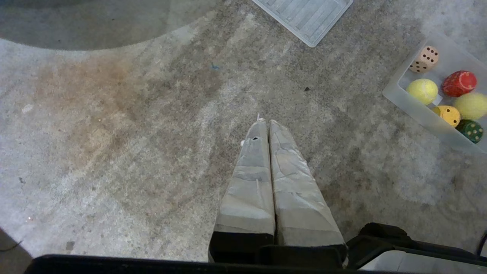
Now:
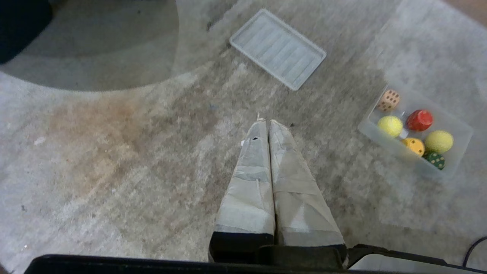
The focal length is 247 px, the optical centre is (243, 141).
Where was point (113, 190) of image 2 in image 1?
[111, 162]
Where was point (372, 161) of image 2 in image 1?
[396, 131]
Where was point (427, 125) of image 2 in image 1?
[468, 90]
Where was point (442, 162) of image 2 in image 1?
[479, 134]
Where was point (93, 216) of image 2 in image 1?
[93, 189]
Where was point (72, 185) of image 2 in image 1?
[67, 157]
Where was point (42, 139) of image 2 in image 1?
[29, 107]
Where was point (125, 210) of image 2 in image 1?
[125, 183]
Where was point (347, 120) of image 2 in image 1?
[372, 83]
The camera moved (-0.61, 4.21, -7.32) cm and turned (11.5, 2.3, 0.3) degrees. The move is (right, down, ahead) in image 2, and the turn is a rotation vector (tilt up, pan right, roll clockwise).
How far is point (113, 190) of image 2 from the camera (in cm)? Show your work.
Match in image 1: (111, 162)
Lens distortion: small
Corrected for the turn = (111, 162) rotated by (-11.5, -2.3, -0.3) degrees = (93, 215)
Shift in y = 215 - 190 = 25 px
Pixels from centre = 215 - 141 = 74 px
Depth = (focal length * move down - pixels from centre * move ahead) / shift = (247 * 4.21 - 74 * (-7.32)) / 25 = (1039.87 - (-541.68)) / 25 = 1581.55 / 25 = 63.3 cm
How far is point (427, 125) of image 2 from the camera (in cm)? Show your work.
Match in image 1: (468, 90)
Lens distortion: small
Corrected for the turn = (468, 90) rotated by (-11.5, -2.3, -0.3) degrees = (446, 140)
Shift in x = 446 - 427 = 19 px
Pixels from centre = 446 - 243 = 203 px
Depth = (focal length * move right - pixels from centre * move ahead) / shift = (247 * (-0.61) - 203 * (-7.32)) / 19 = (-150.67 - (-1485.96)) / 19 = 1335.29 / 19 = 70.3 cm
